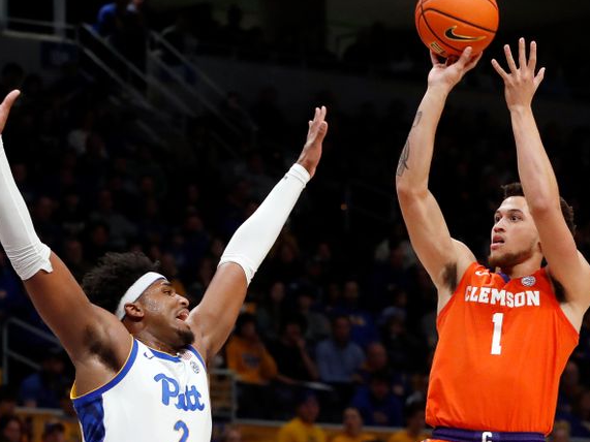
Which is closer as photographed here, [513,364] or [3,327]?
[513,364]

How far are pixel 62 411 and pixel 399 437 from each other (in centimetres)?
316

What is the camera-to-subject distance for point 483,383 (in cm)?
571

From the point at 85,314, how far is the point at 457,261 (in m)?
1.93

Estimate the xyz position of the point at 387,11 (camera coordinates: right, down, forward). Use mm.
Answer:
(1596, -3591, 24131)

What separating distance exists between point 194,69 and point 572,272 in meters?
13.8

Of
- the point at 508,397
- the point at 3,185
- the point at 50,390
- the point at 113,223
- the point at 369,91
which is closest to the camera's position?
the point at 3,185

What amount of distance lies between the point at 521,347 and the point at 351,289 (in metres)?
9.36

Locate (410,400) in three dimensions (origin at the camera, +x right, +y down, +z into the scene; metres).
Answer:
(1.09, 1.69, 13.30)

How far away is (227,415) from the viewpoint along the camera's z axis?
42.2 ft

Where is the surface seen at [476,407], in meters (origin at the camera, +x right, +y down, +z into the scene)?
(0.73, 0.75, 5.69)

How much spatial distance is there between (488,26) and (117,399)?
257 centimetres

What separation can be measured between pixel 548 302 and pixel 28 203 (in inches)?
371

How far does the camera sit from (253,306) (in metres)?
14.4

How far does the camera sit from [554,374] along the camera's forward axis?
582 centimetres

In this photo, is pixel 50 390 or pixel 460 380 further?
pixel 50 390

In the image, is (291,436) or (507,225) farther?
(291,436)

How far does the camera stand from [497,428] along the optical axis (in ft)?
18.6

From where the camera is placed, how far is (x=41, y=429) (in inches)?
462

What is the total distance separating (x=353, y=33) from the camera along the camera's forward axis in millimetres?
23921

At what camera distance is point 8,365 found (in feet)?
42.0

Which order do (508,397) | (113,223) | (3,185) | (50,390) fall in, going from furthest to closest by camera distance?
(113,223), (50,390), (508,397), (3,185)

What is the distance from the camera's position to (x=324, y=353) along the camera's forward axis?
1415 centimetres
